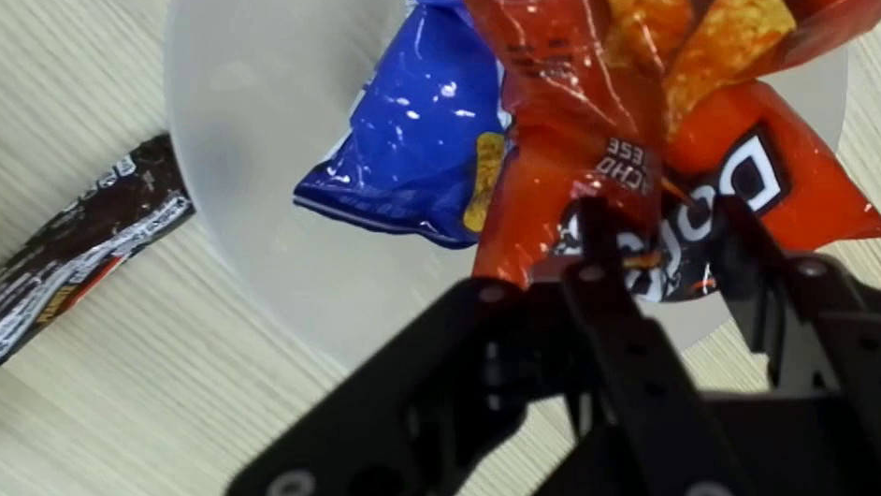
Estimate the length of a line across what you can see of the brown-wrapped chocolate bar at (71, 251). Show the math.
Real size ≈ 3.0 cm
Edge pixels: (49, 223), (96, 283)
Size in pixels = sqrt((96 - 49)^2 + (283 - 223)^2) = 76 px
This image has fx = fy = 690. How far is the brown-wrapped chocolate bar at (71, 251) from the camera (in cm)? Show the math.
Depth = focal length * real size / size in pixels = 690 * 3.0 / 76 = 27.2 cm
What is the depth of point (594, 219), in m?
0.153
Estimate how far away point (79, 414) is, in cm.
32.8
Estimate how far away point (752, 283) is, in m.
0.142
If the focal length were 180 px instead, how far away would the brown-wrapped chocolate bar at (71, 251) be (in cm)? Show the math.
Depth = focal length * real size / size in pixels = 180 * 3.0 / 76 = 7.1 cm
